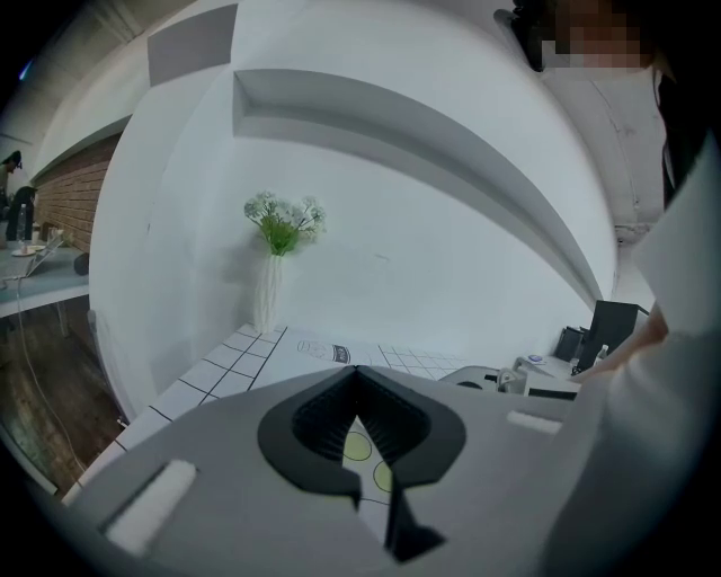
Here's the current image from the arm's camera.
- the surface at [376, 260] depth estimate (inches): 20
- depth reading for the surface at [435, 335] (inches): 23
- est. distance the surface at [470, 225] to the surface at [452, 289] (inches): 10
